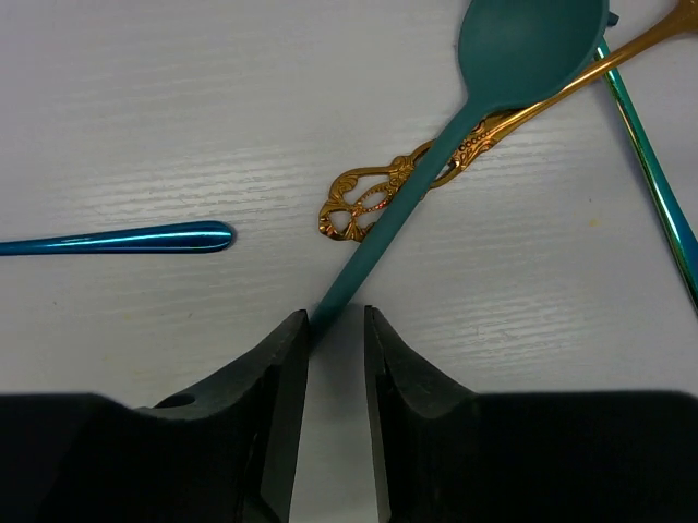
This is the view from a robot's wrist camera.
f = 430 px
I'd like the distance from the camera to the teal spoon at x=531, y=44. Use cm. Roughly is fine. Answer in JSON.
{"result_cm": 14}
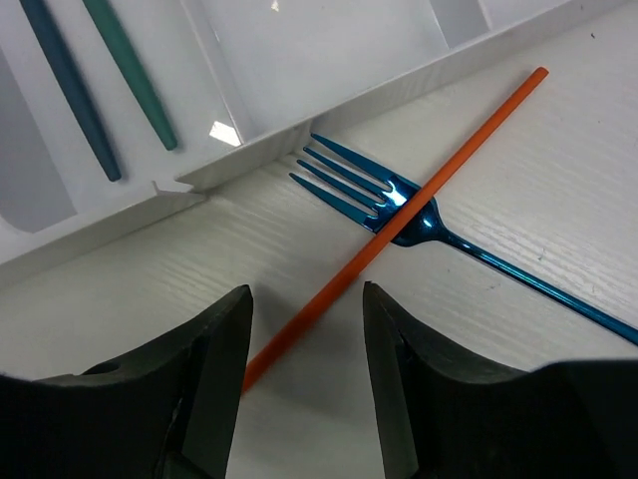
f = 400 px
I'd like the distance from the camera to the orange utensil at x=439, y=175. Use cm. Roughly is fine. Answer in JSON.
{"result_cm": 15}
